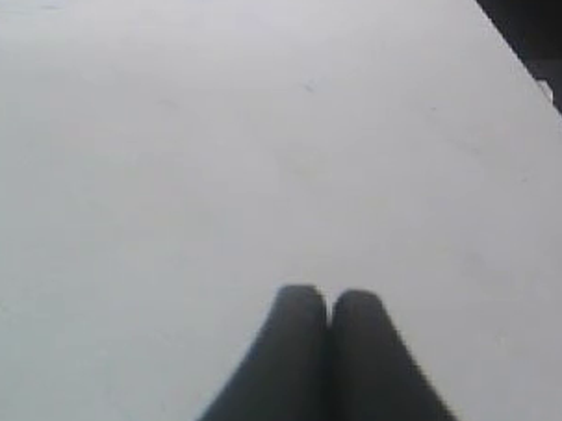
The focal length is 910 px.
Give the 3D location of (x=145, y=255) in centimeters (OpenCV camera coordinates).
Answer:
(-5.1, 1.7, 35.5)

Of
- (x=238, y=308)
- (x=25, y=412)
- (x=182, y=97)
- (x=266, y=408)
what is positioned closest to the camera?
(x=266, y=408)

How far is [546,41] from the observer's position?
2.19m

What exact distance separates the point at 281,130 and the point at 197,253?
0.09m

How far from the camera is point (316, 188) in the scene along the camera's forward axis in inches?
15.49

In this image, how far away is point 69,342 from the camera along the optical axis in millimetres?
322

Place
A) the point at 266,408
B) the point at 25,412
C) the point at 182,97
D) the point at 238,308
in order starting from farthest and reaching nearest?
the point at 182,97
the point at 238,308
the point at 25,412
the point at 266,408

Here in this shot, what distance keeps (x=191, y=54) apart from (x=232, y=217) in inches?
4.85

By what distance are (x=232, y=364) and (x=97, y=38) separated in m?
0.21

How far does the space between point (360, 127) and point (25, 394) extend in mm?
197

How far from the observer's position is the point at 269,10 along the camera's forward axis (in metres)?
0.51

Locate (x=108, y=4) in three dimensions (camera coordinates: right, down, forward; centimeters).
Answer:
(-9.3, -11.1, 49.1)

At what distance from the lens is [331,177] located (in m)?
0.40

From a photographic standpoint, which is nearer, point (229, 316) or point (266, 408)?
point (266, 408)

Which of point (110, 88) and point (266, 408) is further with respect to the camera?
point (110, 88)

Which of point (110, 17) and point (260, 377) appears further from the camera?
point (110, 17)

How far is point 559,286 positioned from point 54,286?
0.19 m

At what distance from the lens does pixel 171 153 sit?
15.85 inches

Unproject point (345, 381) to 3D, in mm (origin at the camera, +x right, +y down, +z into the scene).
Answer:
(7, 17, 94)

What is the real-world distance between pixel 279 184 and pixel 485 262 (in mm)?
92

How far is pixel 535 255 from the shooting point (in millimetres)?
373

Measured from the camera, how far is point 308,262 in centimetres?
36.0

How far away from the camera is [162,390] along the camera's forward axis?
31.1cm
